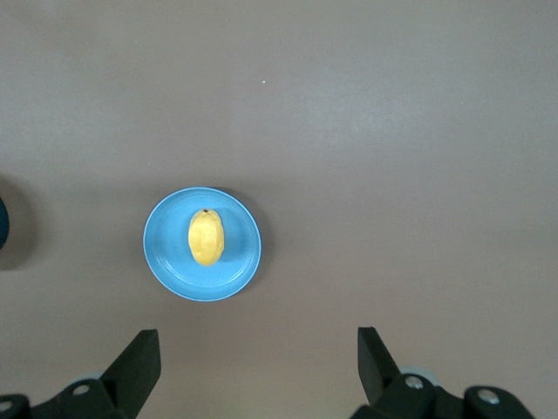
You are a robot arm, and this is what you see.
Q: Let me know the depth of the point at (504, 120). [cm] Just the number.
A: 53.0
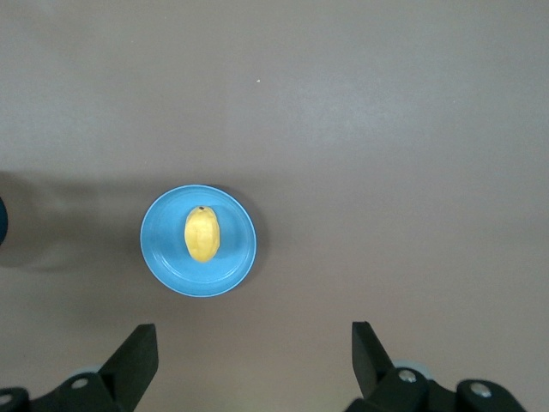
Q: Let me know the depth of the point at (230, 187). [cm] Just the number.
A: 56.3
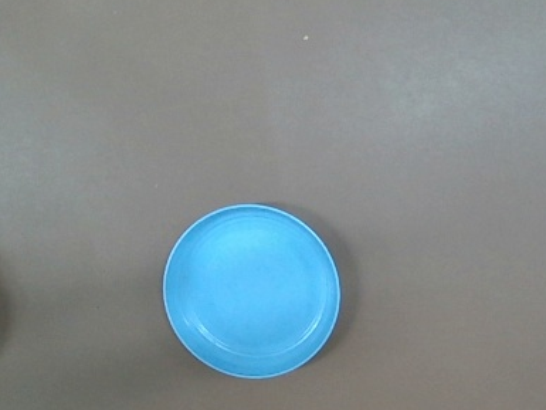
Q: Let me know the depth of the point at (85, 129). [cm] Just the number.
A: 65.1
